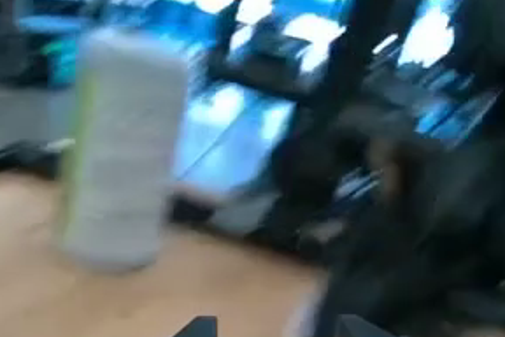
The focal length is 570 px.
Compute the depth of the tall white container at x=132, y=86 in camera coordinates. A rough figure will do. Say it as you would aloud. four hundred eighty-six millimetres
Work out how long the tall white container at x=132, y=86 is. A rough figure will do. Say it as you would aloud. two hundred sixteen millimetres
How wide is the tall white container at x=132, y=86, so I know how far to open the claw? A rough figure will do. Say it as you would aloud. eighty-nine millimetres
